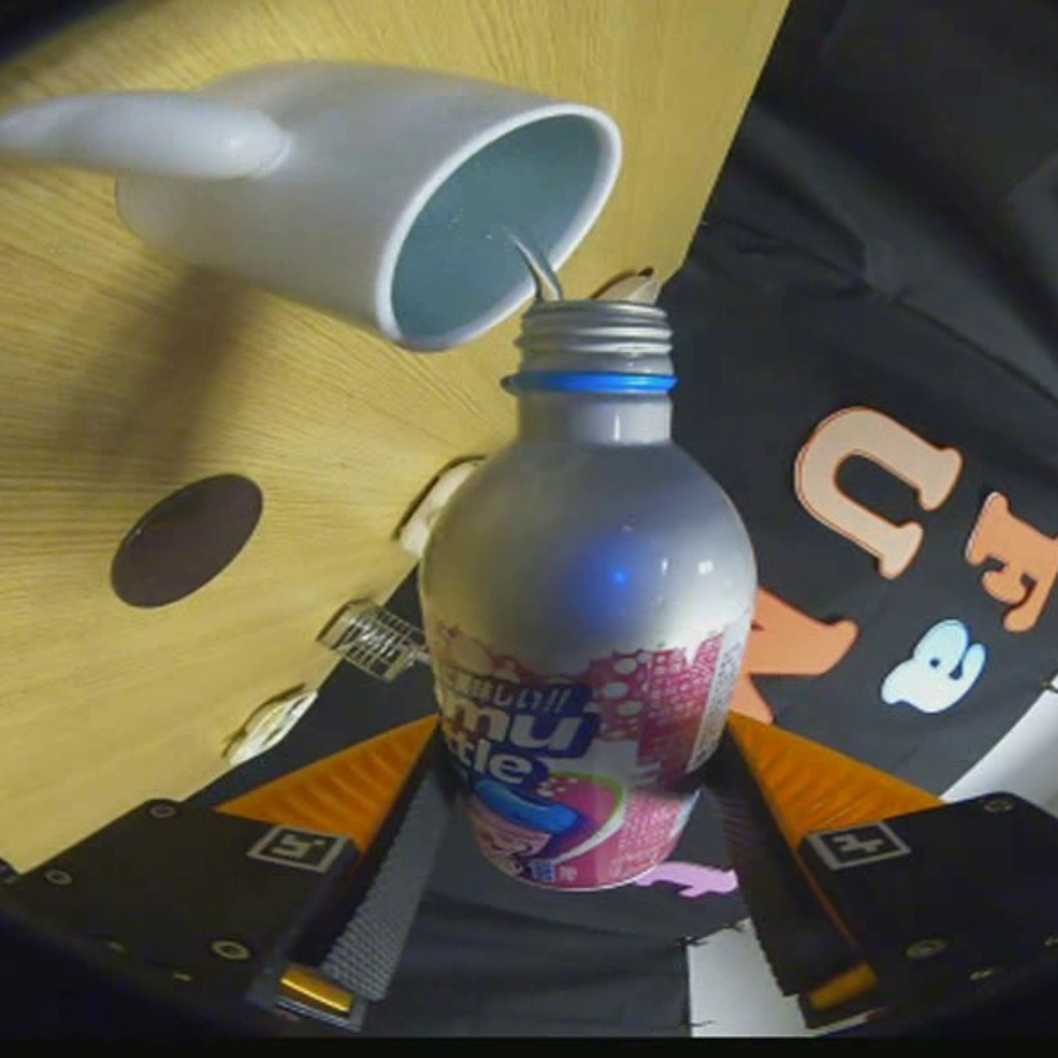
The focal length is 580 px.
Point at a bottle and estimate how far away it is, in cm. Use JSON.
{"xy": [585, 560], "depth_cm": 9.2}
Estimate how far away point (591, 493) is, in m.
0.10
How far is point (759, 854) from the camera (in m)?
0.08
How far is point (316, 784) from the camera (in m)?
0.10
